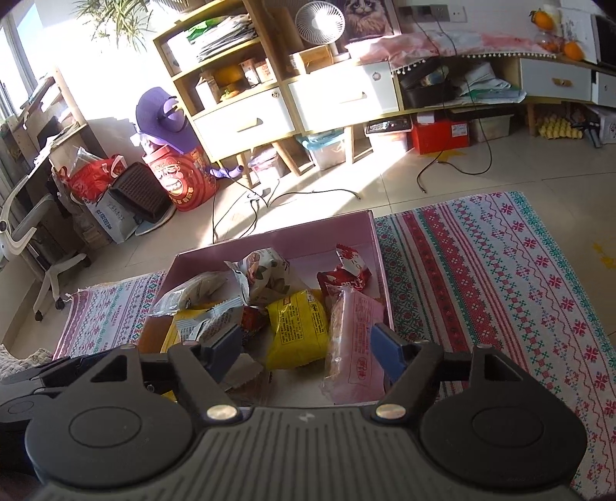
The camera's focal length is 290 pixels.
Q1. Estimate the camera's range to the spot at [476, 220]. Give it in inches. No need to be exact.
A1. roughly 12 inches

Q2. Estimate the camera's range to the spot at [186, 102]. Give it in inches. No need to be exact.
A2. roughly 37 inches

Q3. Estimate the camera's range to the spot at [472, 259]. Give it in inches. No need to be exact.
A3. roughly 10 inches

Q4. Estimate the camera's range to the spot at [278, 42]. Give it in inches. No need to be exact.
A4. roughly 32 inches

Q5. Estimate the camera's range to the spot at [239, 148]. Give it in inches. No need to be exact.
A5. roughly 42 inches

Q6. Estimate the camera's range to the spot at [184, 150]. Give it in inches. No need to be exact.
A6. roughly 44 inches

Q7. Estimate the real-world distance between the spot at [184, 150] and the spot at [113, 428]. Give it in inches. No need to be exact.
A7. roughly 51 inches

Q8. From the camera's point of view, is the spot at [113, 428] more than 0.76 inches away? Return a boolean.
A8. true

